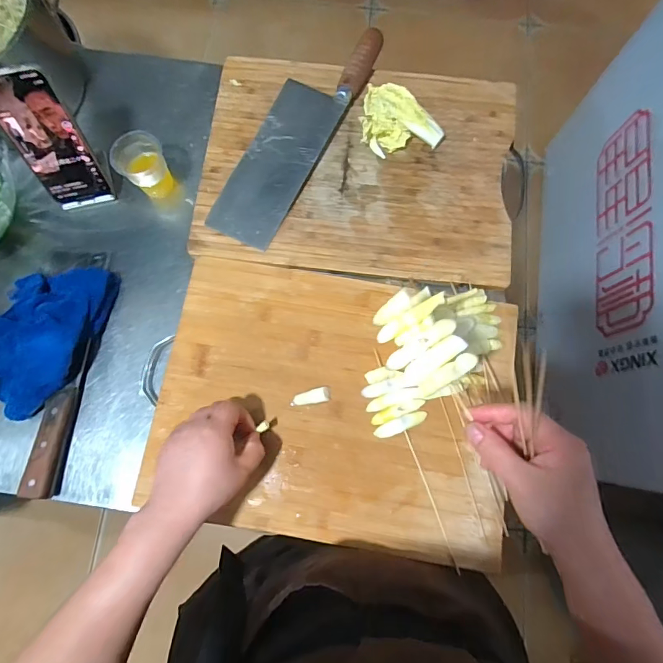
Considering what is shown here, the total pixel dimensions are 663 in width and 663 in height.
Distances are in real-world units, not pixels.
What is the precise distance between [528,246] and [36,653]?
153.6 centimetres

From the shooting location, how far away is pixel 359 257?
0.52 metres

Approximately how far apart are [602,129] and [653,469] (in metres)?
0.90

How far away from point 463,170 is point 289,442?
1.343ft

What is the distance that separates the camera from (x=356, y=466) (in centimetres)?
45.9

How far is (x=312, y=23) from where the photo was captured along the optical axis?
1.83 metres

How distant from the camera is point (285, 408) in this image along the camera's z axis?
481 mm

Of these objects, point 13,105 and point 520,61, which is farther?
point 520,61

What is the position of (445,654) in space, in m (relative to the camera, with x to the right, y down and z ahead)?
(0.078, 0.222, 0.290)

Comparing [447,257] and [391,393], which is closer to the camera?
[391,393]

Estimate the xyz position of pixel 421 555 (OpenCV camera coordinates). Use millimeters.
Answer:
(94, 234, 441)

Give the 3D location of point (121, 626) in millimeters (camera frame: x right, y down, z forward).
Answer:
(-159, 223, 320)

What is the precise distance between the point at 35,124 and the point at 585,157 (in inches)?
50.74

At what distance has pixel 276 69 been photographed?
591 millimetres

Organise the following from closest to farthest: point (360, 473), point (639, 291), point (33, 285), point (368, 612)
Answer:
point (368, 612)
point (360, 473)
point (33, 285)
point (639, 291)

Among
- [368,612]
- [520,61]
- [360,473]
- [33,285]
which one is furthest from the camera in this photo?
[520,61]

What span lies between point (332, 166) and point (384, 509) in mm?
424

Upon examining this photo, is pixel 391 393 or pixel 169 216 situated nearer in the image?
pixel 391 393

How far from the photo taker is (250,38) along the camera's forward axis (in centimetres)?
184.5

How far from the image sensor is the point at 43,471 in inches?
18.25

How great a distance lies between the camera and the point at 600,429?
901mm

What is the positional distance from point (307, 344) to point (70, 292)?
11.36 inches

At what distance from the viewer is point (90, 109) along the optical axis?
0.60m
